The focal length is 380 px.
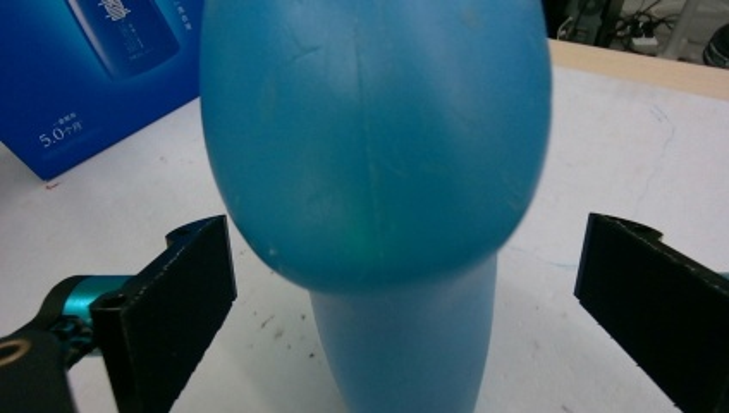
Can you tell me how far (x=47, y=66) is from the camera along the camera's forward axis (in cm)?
28.7

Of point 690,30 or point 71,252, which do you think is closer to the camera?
point 71,252

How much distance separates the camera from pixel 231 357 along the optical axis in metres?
0.186

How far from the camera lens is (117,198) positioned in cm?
28.7

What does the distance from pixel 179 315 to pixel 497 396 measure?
139mm

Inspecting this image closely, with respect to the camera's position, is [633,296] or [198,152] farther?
[198,152]

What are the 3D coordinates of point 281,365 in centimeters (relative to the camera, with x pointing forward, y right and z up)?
(18.0, -4.0, -7.7)

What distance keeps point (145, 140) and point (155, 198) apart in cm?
9.3

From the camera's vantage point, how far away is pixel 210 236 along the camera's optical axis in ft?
0.287

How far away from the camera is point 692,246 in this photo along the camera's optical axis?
0.193 m

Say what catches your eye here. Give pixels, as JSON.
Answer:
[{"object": "bottle", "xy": [379, 147]}]

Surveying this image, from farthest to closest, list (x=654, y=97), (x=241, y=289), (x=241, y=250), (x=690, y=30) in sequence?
(x=690, y=30) > (x=654, y=97) > (x=241, y=250) > (x=241, y=289)

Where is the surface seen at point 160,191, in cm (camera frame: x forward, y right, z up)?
(28.5, -15.6, 1.1)

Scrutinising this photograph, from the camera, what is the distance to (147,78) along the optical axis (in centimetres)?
34.2

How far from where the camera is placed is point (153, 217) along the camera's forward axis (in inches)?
10.47

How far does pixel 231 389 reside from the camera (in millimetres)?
175

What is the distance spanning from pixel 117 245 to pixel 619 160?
0.338 m

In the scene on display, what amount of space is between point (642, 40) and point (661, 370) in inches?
66.57
